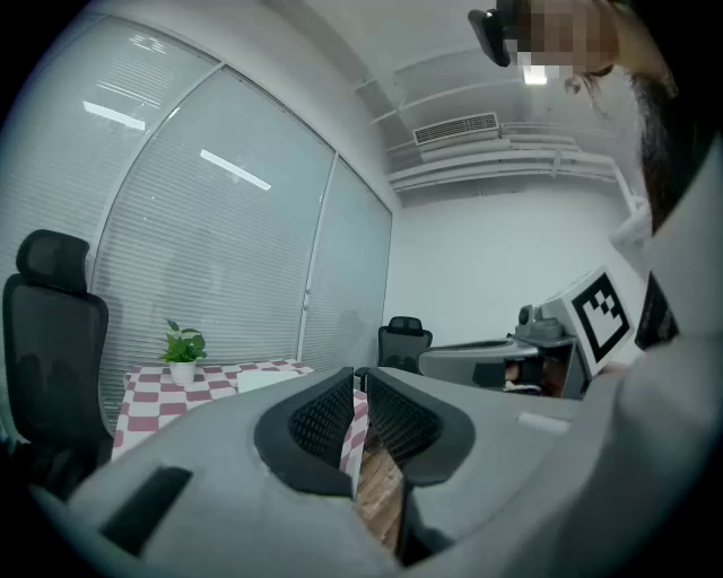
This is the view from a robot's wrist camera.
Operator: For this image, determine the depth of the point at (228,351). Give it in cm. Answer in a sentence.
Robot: From where the picture was taken, the point at (228,351) is about 70.1 centimeters away.
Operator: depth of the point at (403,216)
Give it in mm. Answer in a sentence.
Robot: The camera is separated from the point at (403,216) by 2217 millimeters.
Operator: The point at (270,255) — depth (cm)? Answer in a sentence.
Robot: From the viewpoint of this photo, the point at (270,255) is 90.0 centimeters away.
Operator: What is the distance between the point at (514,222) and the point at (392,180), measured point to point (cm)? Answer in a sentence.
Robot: The actual distance between the point at (514,222) and the point at (392,180) is close to 165.2 centimeters.
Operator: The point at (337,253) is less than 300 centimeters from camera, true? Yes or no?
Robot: Yes.
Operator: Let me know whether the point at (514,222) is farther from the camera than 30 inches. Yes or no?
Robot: Yes.
